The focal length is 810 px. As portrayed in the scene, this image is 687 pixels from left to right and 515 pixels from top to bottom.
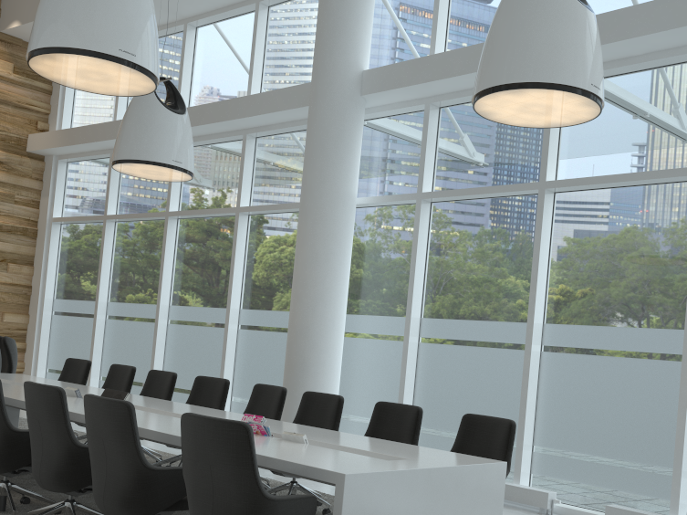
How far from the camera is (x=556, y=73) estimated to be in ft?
16.9

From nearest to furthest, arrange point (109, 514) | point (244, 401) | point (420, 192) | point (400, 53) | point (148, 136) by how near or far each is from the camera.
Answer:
point (109, 514)
point (148, 136)
point (420, 192)
point (400, 53)
point (244, 401)

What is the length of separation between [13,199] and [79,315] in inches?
91.7

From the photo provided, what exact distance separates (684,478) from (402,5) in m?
6.35

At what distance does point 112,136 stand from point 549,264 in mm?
7684

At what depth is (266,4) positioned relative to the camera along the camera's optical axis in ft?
38.5

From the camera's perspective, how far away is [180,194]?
41.2 feet

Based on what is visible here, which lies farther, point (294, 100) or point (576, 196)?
point (294, 100)

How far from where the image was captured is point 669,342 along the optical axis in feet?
23.1

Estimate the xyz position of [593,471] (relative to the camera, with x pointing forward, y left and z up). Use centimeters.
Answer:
(736, -234, -200)

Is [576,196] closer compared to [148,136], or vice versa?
[576,196]

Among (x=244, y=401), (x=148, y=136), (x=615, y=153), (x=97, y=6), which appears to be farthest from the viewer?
(x=244, y=401)

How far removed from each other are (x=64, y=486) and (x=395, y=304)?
517cm

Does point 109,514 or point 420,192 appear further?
point 420,192

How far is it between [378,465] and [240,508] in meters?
0.89

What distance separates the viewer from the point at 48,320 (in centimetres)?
1425

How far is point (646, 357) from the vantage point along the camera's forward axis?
23.5 feet

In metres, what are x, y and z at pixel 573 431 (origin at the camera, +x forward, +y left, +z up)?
(7.58, -2.20, -1.66)

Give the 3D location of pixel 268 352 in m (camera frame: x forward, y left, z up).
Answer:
(10.79, 1.00, -1.26)

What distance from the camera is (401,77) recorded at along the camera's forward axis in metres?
9.13

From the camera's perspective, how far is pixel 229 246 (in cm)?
1163

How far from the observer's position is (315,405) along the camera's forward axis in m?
6.81

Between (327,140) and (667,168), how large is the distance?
373cm
